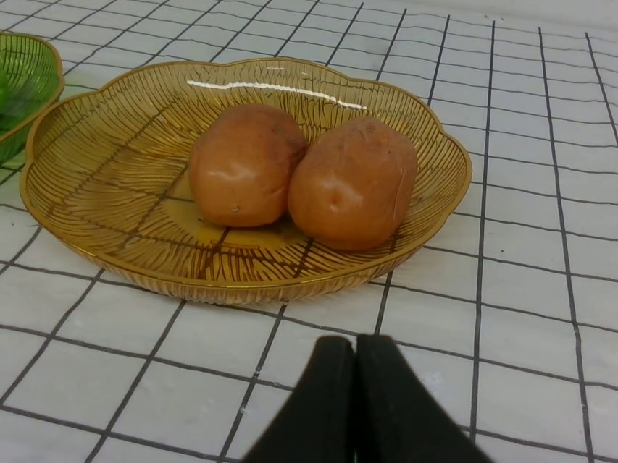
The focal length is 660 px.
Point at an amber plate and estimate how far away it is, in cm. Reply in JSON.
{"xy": [95, 181], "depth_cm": 40.1}
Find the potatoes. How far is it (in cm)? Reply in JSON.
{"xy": [247, 162], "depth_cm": 34.5}
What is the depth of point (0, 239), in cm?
36.2
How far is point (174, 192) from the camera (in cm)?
40.7
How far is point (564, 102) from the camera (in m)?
0.57
